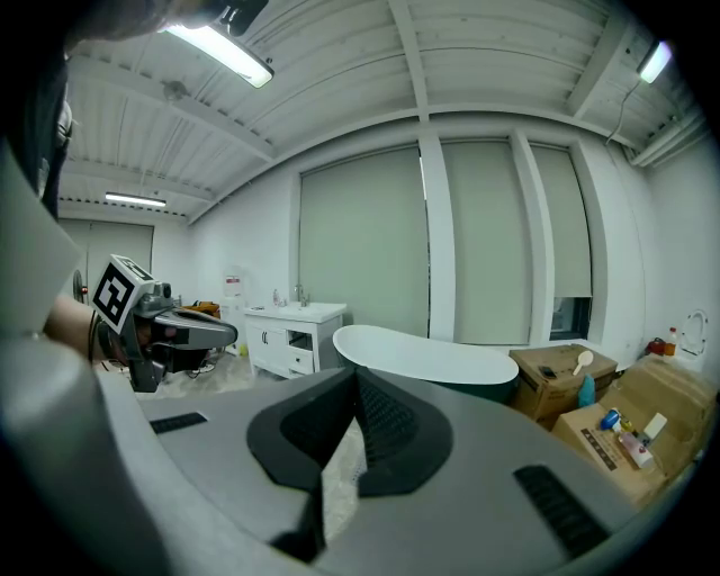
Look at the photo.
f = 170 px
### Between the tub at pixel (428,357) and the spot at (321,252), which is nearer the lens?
the tub at pixel (428,357)

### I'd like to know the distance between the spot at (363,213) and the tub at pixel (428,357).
approximately 5.1 feet

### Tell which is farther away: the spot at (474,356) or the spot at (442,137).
the spot at (442,137)

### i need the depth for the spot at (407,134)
approximately 4.6 feet

